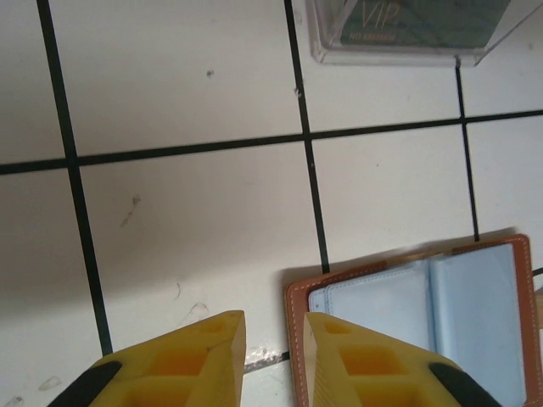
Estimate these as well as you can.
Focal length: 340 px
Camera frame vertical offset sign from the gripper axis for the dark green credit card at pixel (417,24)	up
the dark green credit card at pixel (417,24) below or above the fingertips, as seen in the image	above
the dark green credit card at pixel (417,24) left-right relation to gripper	right
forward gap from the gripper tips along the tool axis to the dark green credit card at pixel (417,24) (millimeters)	104
